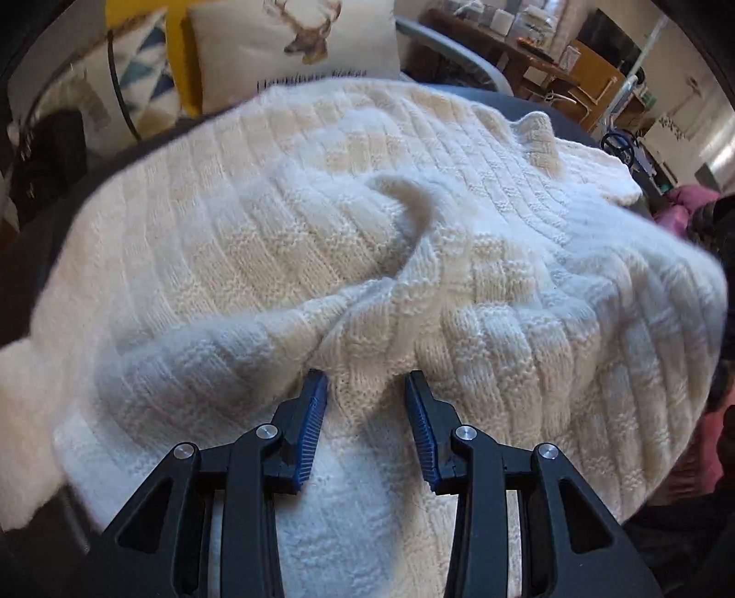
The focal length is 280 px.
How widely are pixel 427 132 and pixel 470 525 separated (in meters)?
0.251

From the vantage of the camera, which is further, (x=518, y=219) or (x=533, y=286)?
(x=518, y=219)

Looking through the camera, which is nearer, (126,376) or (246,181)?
(126,376)

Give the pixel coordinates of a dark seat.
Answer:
(41,275)

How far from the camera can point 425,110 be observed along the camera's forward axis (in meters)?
0.210

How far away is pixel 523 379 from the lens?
0.099 meters

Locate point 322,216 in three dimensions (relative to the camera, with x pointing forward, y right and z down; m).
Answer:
(0.131, -0.019, -0.045)

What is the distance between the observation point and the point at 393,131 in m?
0.190

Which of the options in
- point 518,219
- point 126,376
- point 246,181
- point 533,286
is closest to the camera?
point 126,376

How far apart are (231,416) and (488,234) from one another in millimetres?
144

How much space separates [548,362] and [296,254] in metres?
0.121

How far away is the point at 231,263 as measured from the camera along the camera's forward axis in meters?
0.126

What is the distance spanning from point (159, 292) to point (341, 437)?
0.113 m

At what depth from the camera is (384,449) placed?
0.340 ft

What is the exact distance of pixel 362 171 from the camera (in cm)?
16.7

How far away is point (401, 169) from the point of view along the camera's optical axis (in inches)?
6.99

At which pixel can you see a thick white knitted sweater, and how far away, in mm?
[367, 220], 132 mm

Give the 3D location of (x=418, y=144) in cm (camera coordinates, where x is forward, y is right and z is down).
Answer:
(19.3, 4.5, -13.0)

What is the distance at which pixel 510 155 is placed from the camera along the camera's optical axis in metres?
0.216
